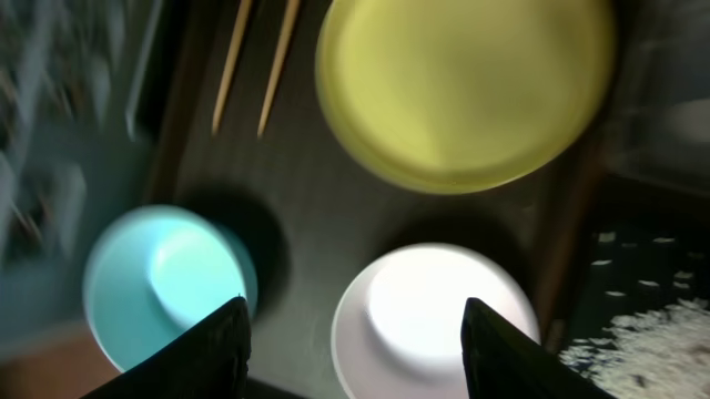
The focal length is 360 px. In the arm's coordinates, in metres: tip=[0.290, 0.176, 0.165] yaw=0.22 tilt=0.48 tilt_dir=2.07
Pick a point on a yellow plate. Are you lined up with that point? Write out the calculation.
Yellow plate: pixel (462, 81)
Where the gripper would land: (382, 261)
Gap right in the image ≈ 0.053 m
Gap up in the image ≈ 0.124 m
Image right, in the arm's axes = (cos(yaw), sin(yaw)) = (cos(0.22), sin(0.22)) = (0.976, 0.218)
Image up, in the arm's axes = (-sin(yaw), cos(yaw)) = (-0.218, 0.976)
Move = gap right × image right + gap up × image up = 0.053 × (0.976, 0.218) + 0.124 × (-0.218, 0.976) = (0.025, 0.133) m
New position = tip + move = (0.290, 0.176) + (0.025, 0.133) = (0.315, 0.309) m
Distance to move = √(0.025² + 0.133²) = 0.135 m
Lined up (within 0.02 m)? 0.135 ≥ 0.02, so no
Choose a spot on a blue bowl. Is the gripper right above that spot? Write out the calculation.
Blue bowl: pixel (171, 266)
Where the gripper would land: (382, 261)
Gap right in the image ≈ -0.170 m
Gap up in the image ≈ -0.015 m
Image right, in the arm's axes = (cos(yaw), sin(yaw)) = (cos(0.22), sin(0.22)) = (0.976, 0.218)
Image up, in the arm's axes = (-sin(yaw), cos(yaw)) = (-0.218, 0.976)
Move = gap right × image right + gap up × image up = -0.170 × (0.976, 0.218) + (-0.015) × (-0.218, 0.976) = (-0.163, -0.052) m
New position = tip + move = (0.290, 0.176) + (-0.163, -0.052) = (0.127, 0.124) m
Distance to move = √((-0.163)² + (-0.052)²) = 0.171 m
Lined up (within 0.02 m)? 0.171 ≥ 0.02, so no
